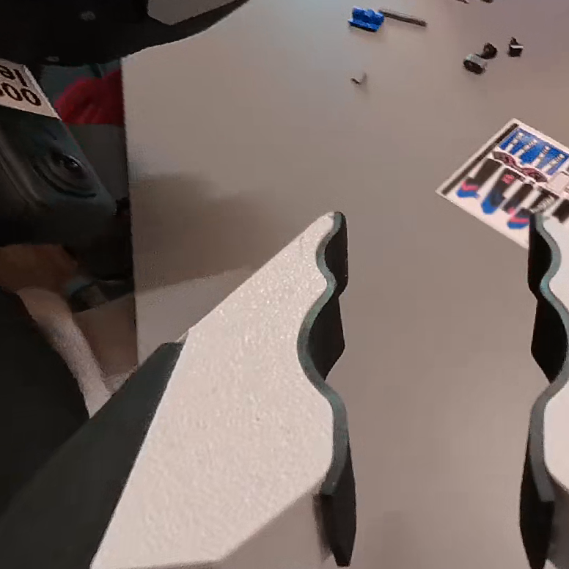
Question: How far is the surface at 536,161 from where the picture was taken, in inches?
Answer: Around 13.3 in

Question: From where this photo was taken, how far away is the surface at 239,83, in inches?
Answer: Around 16.6 in

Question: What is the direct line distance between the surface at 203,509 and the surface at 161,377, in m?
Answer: Around 0.025 m

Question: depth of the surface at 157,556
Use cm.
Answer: Around 6.9 cm

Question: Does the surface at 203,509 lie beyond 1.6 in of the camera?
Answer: Yes

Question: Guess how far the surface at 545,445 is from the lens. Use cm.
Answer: Around 7.0 cm

